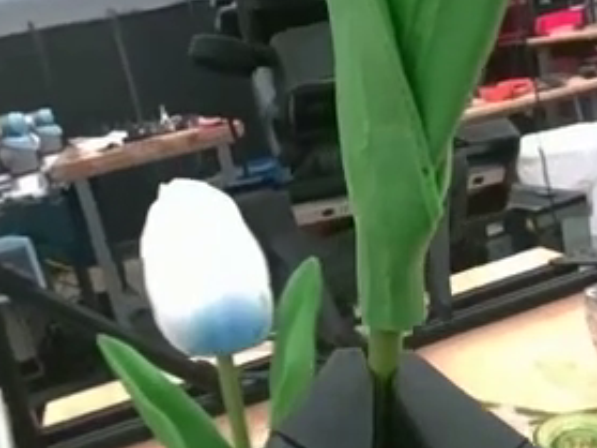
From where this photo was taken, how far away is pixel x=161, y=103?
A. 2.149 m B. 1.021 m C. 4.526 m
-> C. 4.526 m
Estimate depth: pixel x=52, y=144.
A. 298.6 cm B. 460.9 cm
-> A. 298.6 cm
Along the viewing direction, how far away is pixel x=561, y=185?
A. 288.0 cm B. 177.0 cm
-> A. 288.0 cm
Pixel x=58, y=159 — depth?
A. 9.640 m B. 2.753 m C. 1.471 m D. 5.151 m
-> B. 2.753 m
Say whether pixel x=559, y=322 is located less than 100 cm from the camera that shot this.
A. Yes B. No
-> A. Yes
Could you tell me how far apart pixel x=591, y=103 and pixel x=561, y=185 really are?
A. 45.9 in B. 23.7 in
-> A. 45.9 in
